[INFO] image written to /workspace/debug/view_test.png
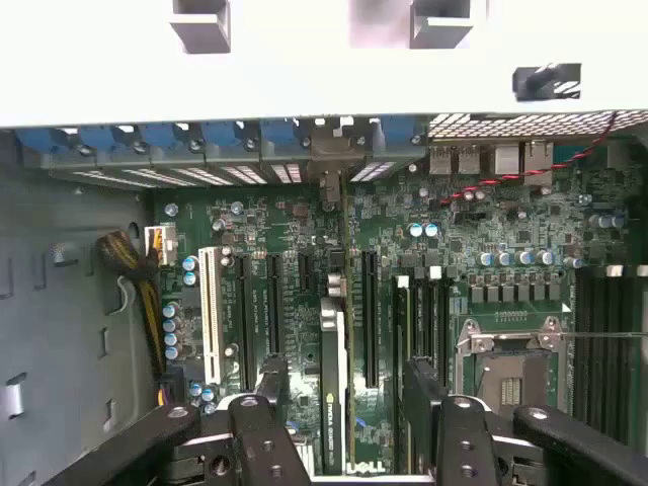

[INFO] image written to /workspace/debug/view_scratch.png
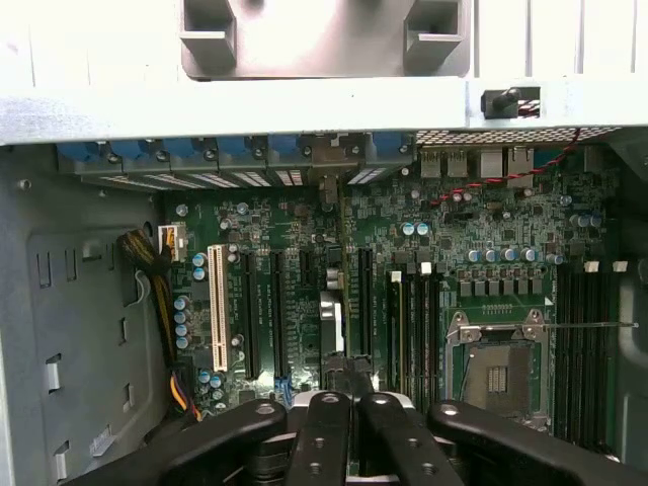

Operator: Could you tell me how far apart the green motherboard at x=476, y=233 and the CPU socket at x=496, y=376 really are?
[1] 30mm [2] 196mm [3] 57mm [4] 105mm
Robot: [4] 105mm
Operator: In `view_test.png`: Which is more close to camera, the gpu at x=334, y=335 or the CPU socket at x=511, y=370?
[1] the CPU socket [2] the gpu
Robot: [2] the gpu
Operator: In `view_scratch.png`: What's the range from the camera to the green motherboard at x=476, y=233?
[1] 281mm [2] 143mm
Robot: [1] 281mm
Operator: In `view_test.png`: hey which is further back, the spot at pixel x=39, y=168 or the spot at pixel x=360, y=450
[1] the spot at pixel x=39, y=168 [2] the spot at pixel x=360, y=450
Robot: [2] the spot at pixel x=360, y=450
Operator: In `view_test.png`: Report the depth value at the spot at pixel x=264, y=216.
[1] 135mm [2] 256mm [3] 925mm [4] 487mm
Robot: [2] 256mm
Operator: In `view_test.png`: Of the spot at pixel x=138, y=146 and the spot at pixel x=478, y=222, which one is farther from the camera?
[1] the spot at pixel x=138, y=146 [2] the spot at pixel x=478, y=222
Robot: [2] the spot at pixel x=478, y=222
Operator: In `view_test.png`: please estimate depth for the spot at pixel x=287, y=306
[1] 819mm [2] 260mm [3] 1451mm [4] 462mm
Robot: [2] 260mm
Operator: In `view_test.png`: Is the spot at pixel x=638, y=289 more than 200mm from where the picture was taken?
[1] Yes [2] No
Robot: [1] Yes
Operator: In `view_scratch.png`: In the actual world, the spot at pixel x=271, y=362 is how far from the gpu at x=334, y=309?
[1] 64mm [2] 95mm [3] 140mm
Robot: [2] 95mm
